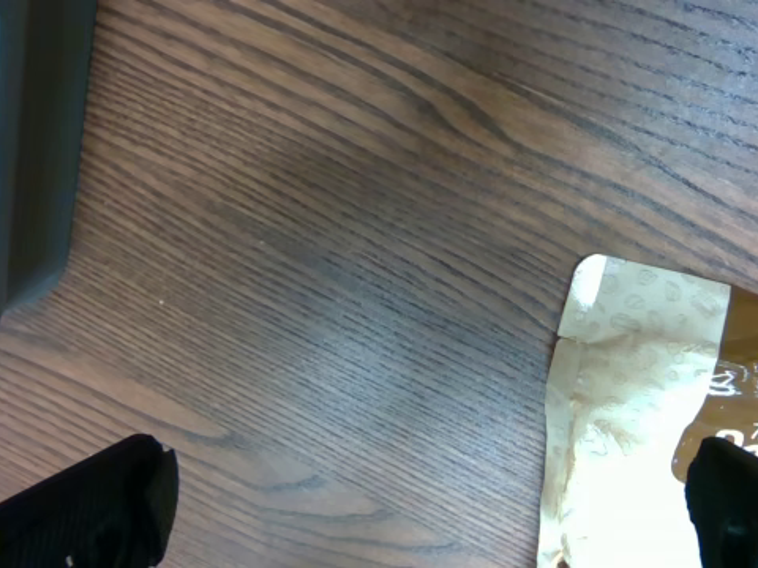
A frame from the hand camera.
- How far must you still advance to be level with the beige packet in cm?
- Approx. 5.1 cm
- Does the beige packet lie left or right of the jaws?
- Right
